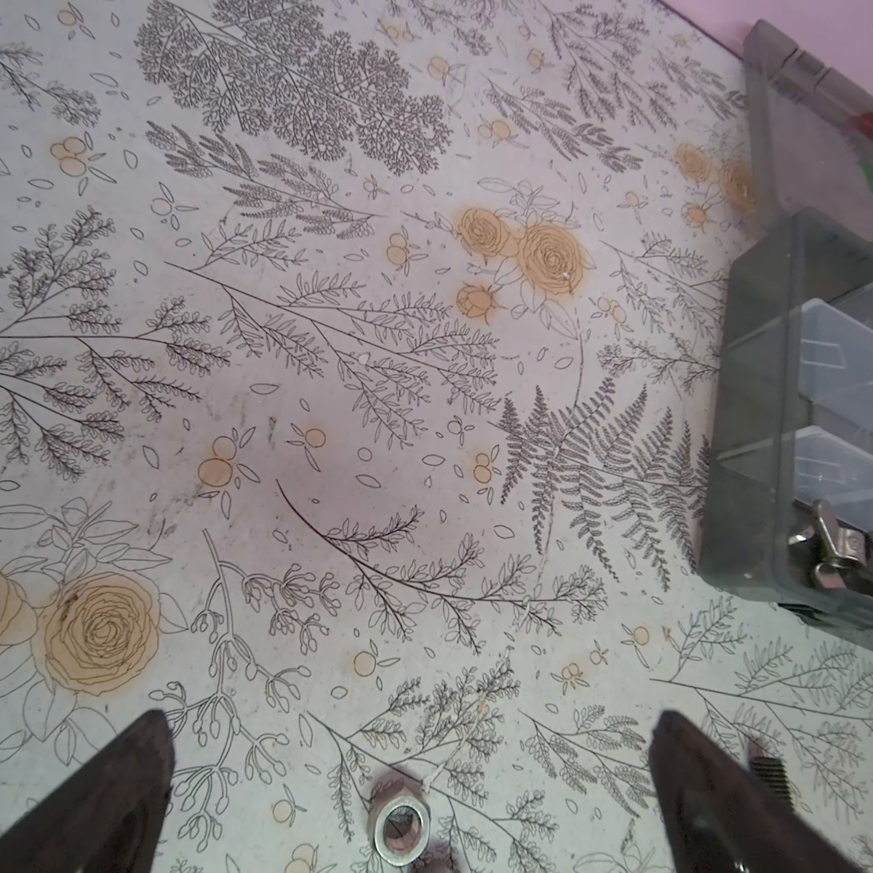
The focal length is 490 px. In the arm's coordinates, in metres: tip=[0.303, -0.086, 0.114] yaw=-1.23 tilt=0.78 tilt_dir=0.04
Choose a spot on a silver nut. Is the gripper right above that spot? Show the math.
Silver nut: at (400, 828)
Going straight down, the gripper lands at: (331, 669)
Gap right in the picture ≈ 0.029 m
Gap up in the picture ≈ -0.055 m
Picture right, in the arm's axes = (cos(yaw), sin(yaw)) = (cos(-1.23), sin(-1.23)) = (0.334, -0.942)
Picture up, in the arm's axes = (-sin(yaw), cos(yaw)) = (0.942, 0.334)
Move = gap right · picture right + gap up · picture up = 0.029 · (0.334, -0.942) + (-0.055) · (0.942, 0.334) = (-0.042, -0.046) m
Goal = tip + move = (0.303, -0.086) + (-0.042, -0.046) = (0.261, -0.132) m
Distance to move = √((-0.042)² + (-0.046)²) = 0.062 m
Lined up (within 0.02 m)? 0.062 ≥ 0.02, so no
